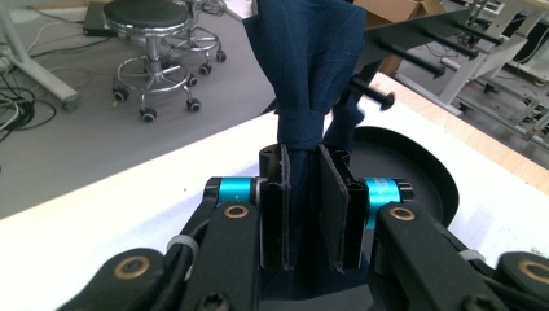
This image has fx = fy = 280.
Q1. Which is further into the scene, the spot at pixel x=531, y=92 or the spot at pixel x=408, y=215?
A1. spot at pixel x=531, y=92

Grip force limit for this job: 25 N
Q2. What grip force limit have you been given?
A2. 25 N

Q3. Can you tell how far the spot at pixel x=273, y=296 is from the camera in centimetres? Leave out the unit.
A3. 8.1

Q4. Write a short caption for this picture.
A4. Robot gripper pinching a dark blue cloth above a white tabletop.

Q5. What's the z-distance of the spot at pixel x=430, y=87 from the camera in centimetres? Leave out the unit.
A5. 201.4

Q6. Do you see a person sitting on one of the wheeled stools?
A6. No, nobody is sitting on the stools.

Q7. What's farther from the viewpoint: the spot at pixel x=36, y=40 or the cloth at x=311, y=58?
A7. spot at pixel x=36, y=40

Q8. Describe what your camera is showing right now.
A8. A gripper with two black finger pads is holding a bunched dark navy cloth over a white table with a round black dish-like object on it, with wheeled stools on a grey floor in the background.

